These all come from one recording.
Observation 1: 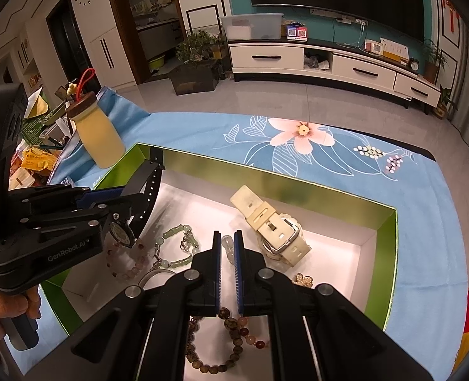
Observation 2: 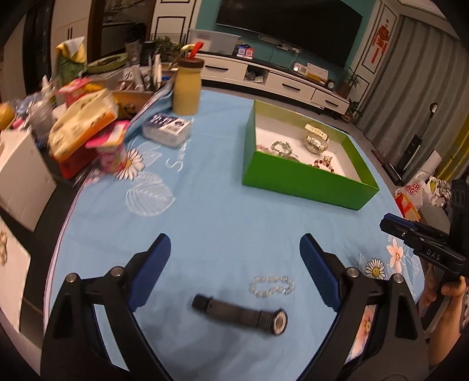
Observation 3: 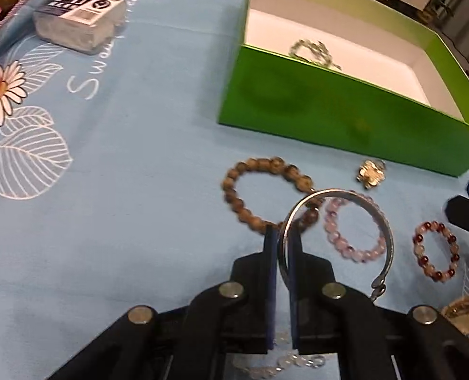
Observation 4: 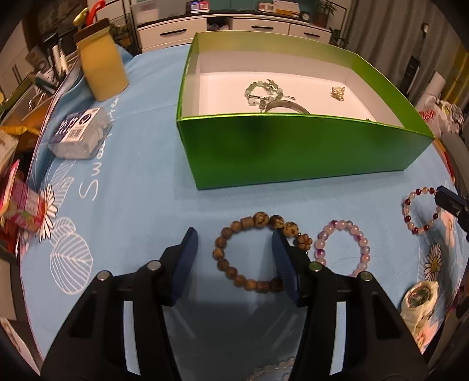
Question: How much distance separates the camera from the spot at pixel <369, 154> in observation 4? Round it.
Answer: 12 centimeters

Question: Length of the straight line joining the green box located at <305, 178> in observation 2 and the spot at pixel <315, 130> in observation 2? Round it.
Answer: 19 centimeters

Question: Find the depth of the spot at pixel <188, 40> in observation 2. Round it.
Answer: 127 centimeters

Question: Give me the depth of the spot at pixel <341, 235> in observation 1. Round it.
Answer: 16 centimeters

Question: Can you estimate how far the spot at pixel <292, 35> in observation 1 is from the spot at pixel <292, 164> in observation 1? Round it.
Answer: 149 centimeters

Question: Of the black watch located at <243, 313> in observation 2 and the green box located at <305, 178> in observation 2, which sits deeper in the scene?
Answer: the green box

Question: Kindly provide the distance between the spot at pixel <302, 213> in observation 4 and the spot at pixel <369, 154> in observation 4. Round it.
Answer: 8 centimeters

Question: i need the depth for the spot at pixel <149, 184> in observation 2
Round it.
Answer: 25 centimeters

